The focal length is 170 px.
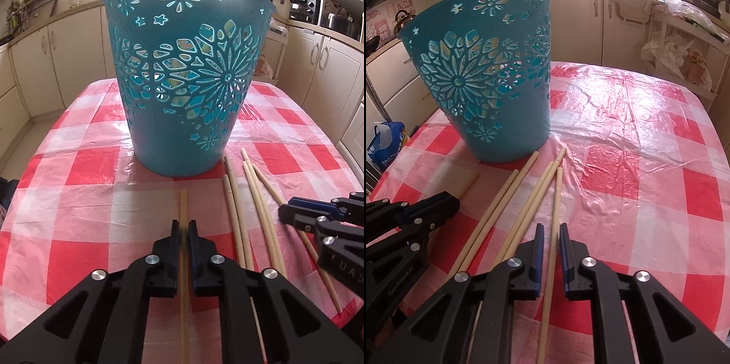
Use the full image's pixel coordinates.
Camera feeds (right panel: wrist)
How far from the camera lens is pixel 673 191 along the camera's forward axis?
0.134m

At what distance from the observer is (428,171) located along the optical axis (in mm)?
181

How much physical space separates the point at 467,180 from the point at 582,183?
117 mm

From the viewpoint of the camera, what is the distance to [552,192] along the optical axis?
0.487 feet

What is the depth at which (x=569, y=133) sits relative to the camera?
0.188m

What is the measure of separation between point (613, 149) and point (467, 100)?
0.473ft

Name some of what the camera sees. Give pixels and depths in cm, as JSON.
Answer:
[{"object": "pale round chopstick", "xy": [555, 210], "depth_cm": 13.9}, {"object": "teal perforated plastic basket", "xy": [496, 112], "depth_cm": 11.7}]

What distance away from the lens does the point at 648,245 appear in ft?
0.366

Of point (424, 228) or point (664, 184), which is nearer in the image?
point (424, 228)

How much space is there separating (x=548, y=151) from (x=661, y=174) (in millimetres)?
119

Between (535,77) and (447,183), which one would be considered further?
(447,183)

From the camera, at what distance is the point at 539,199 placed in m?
0.146

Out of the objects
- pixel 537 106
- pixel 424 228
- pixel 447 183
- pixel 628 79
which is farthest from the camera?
pixel 628 79

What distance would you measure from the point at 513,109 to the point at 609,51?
0.969 metres

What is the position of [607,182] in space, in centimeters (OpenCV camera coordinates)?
(5.3, 0.0, 14.8)

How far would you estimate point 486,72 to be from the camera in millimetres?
86

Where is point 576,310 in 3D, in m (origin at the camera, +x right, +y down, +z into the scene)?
(0.019, 0.088, 0.093)

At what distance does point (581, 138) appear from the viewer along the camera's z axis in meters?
0.182
